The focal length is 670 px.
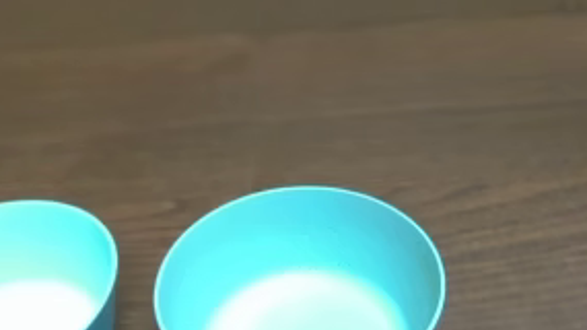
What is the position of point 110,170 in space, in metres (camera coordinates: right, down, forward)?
(-0.120, 0.003, 0.440)

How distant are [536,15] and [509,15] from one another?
0.023m

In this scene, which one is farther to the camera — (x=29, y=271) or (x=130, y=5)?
(x=130, y=5)

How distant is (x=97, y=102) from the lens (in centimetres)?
52.1

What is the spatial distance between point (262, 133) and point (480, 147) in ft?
0.480

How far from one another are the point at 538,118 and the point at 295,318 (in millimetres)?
237

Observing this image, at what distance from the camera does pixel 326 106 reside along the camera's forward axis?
1.604ft

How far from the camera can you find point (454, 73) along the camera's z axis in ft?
1.697

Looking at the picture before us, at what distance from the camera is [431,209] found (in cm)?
38.4

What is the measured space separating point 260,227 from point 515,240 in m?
0.137

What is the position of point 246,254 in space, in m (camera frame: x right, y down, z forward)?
(-0.023, 0.043, 0.329)

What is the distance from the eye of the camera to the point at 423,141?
0.444 m

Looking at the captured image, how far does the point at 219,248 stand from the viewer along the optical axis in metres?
0.319

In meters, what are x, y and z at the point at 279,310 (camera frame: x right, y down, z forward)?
(-0.007, 0.069, 0.326)

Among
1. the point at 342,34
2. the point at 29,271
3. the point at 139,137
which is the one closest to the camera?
the point at 29,271

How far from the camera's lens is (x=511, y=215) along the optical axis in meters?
0.374

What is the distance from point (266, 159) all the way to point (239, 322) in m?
0.141

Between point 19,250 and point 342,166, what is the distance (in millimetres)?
195

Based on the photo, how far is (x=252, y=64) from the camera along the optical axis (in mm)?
553

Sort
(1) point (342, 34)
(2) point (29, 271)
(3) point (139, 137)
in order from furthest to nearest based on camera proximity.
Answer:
(1) point (342, 34)
(3) point (139, 137)
(2) point (29, 271)

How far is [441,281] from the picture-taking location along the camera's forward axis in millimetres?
271

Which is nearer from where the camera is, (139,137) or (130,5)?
(139,137)
